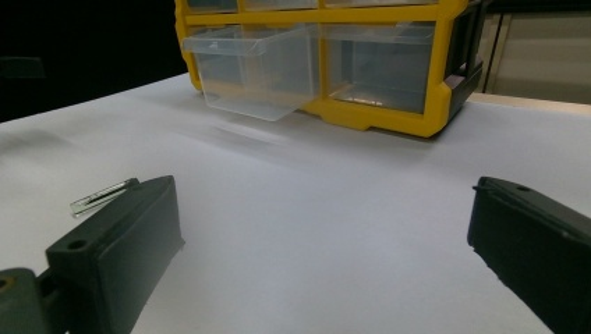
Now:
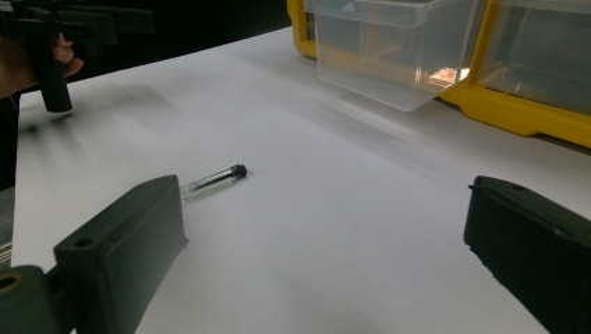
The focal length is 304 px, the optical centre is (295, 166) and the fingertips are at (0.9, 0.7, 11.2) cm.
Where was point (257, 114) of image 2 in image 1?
[153, 141]
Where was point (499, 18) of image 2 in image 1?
[333, 49]
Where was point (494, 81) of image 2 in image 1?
[341, 94]
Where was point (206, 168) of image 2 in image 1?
[101, 187]
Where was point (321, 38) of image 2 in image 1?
[207, 74]
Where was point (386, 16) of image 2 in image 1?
[238, 49]
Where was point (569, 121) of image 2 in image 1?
[385, 115]
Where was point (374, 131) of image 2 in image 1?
[254, 142]
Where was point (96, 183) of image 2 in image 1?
out of view
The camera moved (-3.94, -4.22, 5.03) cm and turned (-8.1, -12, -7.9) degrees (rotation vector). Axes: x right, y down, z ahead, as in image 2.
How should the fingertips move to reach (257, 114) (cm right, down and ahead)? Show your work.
In image 1: (153, 141)
Lens distortion: small
Without the rotation = (153, 141) rotated by (8.1, 12, 7.9) degrees = (229, 86)
Shift in x = 229 - 257 = -28 px
Pixels from centre = 229 - 295 = -66 px
Depth = (focal length * move right - pixels from centre * move ahead) / shift = (304 * (-3.94) - (-66) * 5.03) / (-28) = (-1197.76 - (-331.98)) / (-28) = -865.78 / (-28) = 30.9 cm
Right of the camera = (x - centre x) * depth / focal length = (257 - 295) * 30.9 / 304 = -3.9 cm
Down from the camera = (y - centre y) * depth / focal length = (114 - 166) * 30.9 / 304 = -5.3 cm
From the fingertips = (right, down, depth) - fingertips = (-3.9, -5.3, 30.9) - (0.9, 0.7, 11.2) = (-4.8, -6.0, 19.7) cm
Is that point where the fingertips would close? no
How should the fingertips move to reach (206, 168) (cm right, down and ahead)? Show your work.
In image 1: (101, 187)
Lens distortion: small
Without the rotation = (101, 187) rotated by (8.1, 12, 7.9) degrees = (182, 124)
Shift in y = 124 - 168 = -44 px
Pixels from centre = 124 - 166 = -42 px
Depth = (focal length * move down - pixels from centre * move ahead) / shift = (304 * (-4.22) - (-42) * 5.03) / (-44) = (-1282.88 - (-211.26)) / (-44) = -1071.62 / (-44) = 24.4 cm
Right of the camera = (x - centre x) * depth / focal length = (206 - 295) * 24.4 / 304 = -7.1 cm
Down from the camera = (y - centre y) * depth / focal length = (168 - 166) * 24.4 / 304 = 0.2 cm
From the fingertips = (right, down, depth) - fingertips = (-7.1, 0.2, 24.4) - (0.9, 0.7, 11.2) = (-8.0, -0.5, 13.2) cm
Is that point where the fingertips would close? no
